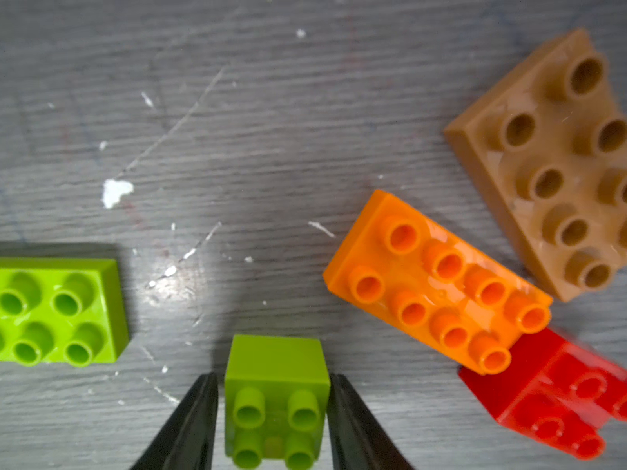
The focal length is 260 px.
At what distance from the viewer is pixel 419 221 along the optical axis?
76mm

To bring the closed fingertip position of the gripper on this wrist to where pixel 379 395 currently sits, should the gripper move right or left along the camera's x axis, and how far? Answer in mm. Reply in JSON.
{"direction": "right", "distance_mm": 36}

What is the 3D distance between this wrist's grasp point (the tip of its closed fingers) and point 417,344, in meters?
0.05

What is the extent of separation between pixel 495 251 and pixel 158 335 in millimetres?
115

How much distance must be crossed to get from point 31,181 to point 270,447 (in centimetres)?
10.5

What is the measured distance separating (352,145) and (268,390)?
0.07 meters

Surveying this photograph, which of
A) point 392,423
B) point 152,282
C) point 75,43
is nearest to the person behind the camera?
point 75,43

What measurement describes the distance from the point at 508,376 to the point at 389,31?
99 mm

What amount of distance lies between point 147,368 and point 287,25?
0.11 m

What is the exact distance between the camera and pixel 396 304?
0.256 ft

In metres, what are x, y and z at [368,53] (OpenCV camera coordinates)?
(0.014, -0.043, 0.070)

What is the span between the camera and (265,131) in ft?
0.24

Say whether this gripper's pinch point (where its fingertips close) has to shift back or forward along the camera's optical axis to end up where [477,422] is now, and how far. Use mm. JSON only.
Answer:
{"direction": "forward", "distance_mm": 18}

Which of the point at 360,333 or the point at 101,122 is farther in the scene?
the point at 360,333

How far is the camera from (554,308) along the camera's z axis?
0.332ft

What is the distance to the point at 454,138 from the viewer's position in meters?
0.08

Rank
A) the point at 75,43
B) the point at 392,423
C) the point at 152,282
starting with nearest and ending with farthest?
1. the point at 75,43
2. the point at 152,282
3. the point at 392,423

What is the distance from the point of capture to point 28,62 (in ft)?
0.20

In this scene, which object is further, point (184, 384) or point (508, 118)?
point (184, 384)

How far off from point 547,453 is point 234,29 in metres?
0.18

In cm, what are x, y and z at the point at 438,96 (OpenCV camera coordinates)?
(3.3, -3.5, 7.5)

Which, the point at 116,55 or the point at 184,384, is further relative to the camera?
the point at 184,384

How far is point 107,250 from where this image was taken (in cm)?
7.5

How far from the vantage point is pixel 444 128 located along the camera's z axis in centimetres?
7.8

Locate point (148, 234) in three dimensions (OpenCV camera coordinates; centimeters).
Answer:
(-5.1, 0.0, 7.6)

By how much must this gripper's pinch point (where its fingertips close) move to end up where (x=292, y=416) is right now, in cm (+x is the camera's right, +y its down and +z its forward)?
(0.5, -0.2, -1.8)

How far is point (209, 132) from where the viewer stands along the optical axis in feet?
0.23
